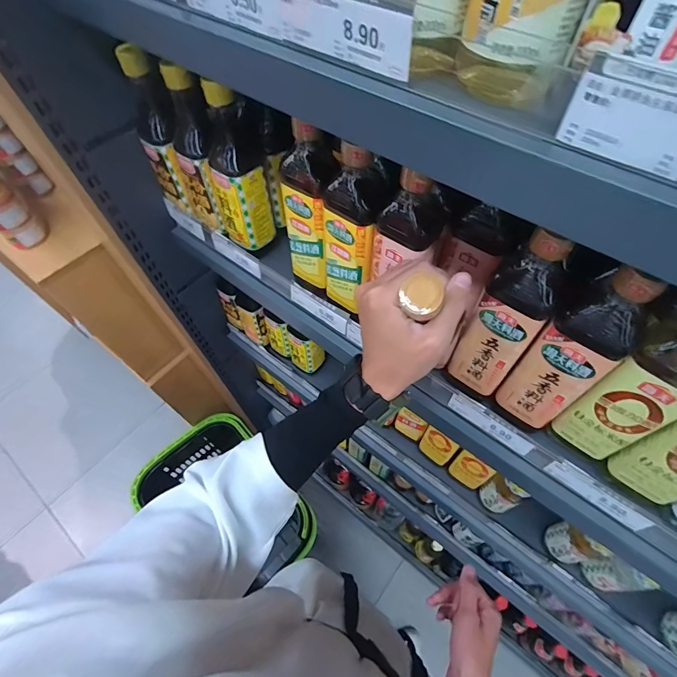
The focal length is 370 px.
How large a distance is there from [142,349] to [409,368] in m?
0.862

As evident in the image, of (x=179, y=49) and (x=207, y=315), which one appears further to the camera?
(x=207, y=315)

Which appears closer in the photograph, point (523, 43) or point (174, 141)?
point (523, 43)

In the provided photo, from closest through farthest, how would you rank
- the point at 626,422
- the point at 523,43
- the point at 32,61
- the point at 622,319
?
the point at 523,43 < the point at 622,319 < the point at 626,422 < the point at 32,61

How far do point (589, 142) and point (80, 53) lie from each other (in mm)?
569

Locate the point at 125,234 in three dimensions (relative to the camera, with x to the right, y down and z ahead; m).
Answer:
(-0.346, -0.169, 0.622)

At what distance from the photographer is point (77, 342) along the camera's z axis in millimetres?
1998

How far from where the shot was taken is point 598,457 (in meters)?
0.383

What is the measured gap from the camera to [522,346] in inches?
13.67

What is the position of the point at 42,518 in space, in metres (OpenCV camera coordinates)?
(-1.187, 0.726, 1.539)

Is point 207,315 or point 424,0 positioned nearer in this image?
point 424,0

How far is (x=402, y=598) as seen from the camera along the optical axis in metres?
1.237

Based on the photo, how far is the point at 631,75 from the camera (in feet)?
0.496

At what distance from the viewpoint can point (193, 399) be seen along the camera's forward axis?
117.1 cm

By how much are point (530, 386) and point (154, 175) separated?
608mm

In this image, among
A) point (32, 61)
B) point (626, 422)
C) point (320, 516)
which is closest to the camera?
point (626, 422)

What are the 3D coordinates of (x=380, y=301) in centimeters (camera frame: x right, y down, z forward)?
(3.3, -2.8, 28.2)

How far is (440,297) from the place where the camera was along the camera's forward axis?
25.7 cm

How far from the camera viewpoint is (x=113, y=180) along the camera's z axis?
0.562m

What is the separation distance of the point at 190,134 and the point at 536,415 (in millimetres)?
549

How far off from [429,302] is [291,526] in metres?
0.923

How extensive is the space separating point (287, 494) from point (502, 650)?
1.366m

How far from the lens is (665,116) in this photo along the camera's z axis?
0.152 metres
